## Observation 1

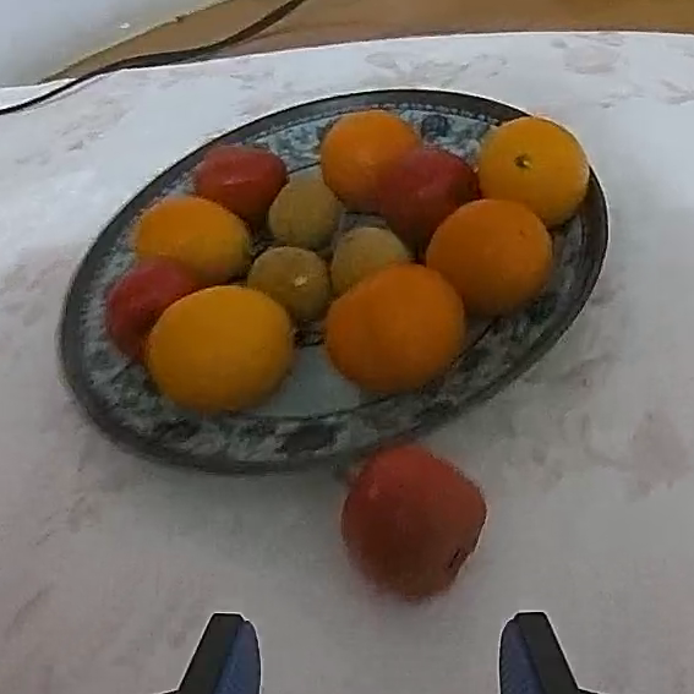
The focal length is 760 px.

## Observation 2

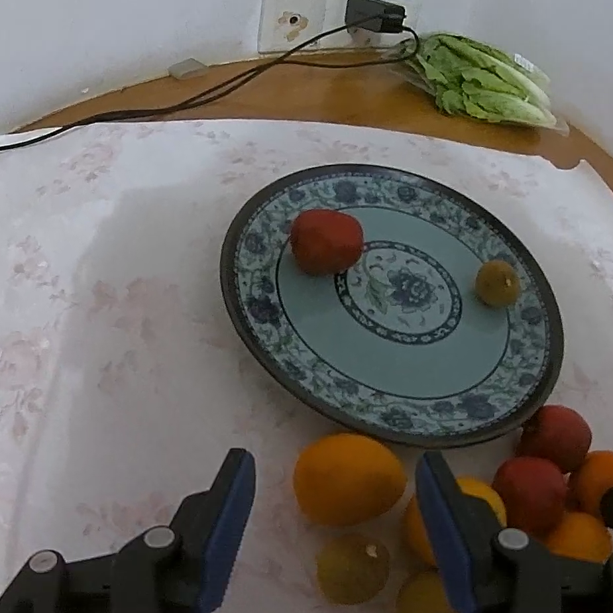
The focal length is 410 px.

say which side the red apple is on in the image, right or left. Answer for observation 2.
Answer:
right
